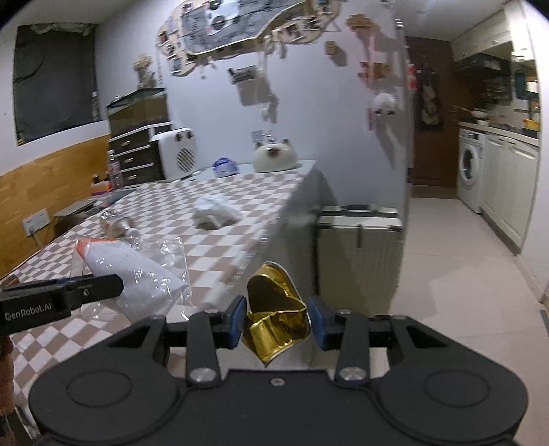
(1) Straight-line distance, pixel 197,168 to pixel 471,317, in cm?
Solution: 162.1 centimetres
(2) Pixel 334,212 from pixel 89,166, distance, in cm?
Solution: 144.8 centimetres
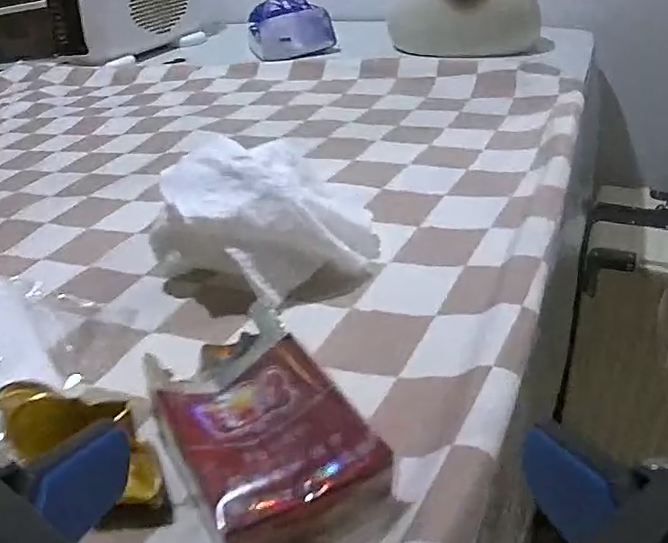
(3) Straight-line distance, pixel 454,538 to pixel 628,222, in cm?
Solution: 71.9 centimetres
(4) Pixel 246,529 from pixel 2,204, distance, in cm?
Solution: 38.0 centimetres
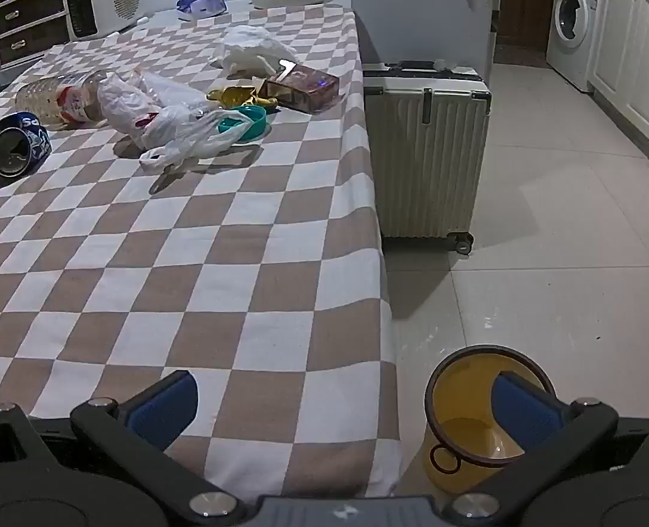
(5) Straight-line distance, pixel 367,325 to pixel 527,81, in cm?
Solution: 288.7 centimetres
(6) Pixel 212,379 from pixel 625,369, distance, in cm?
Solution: 121.6 centimetres
